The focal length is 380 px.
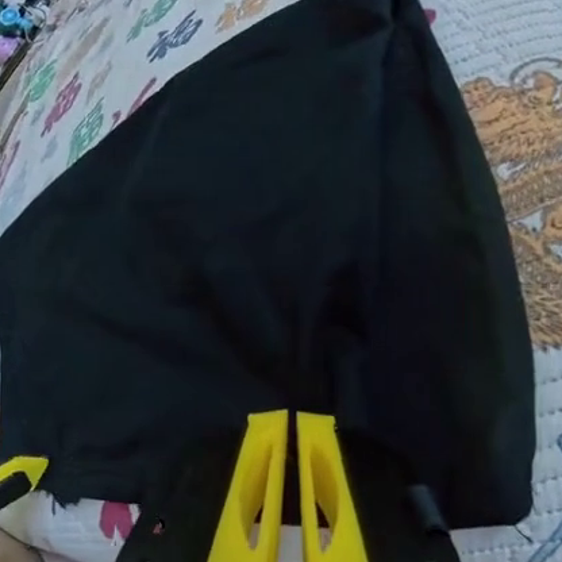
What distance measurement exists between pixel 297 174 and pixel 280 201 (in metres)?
0.02

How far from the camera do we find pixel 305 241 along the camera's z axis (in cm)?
19.1

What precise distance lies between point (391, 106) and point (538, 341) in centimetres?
13.6

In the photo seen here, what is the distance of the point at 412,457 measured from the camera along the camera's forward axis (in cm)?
13.6

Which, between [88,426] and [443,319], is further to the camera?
[88,426]

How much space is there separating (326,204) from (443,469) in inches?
5.24

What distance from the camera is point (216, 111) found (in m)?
0.26

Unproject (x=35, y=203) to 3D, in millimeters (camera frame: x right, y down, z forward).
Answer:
(-299, -119, 433)

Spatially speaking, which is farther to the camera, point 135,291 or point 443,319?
point 135,291

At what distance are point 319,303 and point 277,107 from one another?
0.436 feet

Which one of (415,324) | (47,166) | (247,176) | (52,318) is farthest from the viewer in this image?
(47,166)

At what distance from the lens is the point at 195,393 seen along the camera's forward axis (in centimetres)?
21.2

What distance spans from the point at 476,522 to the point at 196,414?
0.525 feet

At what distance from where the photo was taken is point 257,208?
215 millimetres

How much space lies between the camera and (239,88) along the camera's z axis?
10.21 inches

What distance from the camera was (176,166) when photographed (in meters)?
0.27

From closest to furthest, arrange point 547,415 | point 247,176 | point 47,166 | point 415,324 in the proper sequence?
point 547,415
point 415,324
point 247,176
point 47,166

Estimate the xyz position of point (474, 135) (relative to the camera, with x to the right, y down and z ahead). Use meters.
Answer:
(0.087, -0.074, 0.167)

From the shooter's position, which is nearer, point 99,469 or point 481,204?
point 481,204

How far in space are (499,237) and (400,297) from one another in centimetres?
4.9

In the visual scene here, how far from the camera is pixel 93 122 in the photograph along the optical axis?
44.9cm

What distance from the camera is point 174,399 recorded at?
22.1 cm

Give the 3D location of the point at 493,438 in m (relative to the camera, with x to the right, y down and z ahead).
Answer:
(0.081, 0.053, 0.120)
